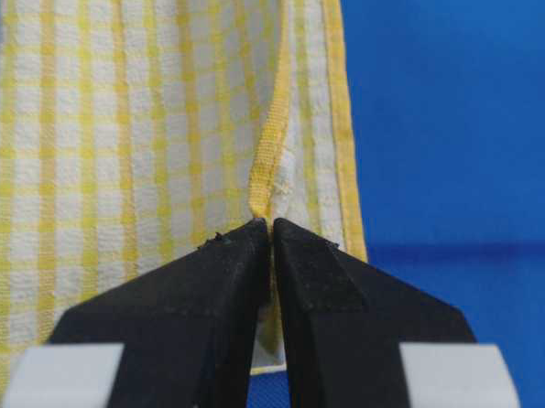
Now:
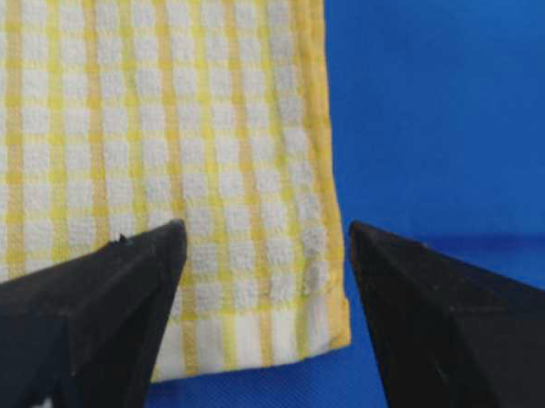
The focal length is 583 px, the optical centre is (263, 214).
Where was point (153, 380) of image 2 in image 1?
hidden
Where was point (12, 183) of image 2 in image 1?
[44, 193]
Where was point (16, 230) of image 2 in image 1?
[47, 237]
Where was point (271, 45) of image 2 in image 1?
[291, 62]
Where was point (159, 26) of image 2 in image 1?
[184, 47]
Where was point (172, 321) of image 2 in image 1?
hidden
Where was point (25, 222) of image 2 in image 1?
[56, 230]
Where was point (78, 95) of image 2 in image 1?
[107, 111]
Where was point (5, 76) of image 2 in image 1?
[40, 94]
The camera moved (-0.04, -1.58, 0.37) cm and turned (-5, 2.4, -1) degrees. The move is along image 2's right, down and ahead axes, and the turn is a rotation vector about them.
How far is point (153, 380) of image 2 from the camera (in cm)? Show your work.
Match in image 1: hidden, so can't triangulate
Depth ≈ 18.4 cm
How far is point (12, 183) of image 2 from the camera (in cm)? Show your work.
Match in image 1: (44, 193)
Lens distortion: small
Corrected for the turn = (44, 193) rotated by (5, -2.4, 1) degrees = (15, 137)
Parallax in y = 137 − 183 = -46 px
Pixels from centre = 137 − 214 = -77 px
Depth = (focal length × move down − pixels from centre × move ahead) / parallax = (583 × (-1.58) − (-77) × 0.37) / (-46) = (-921.14 − (-28.49)) / (-46) = -892.65 / (-46) = 19.4 cm
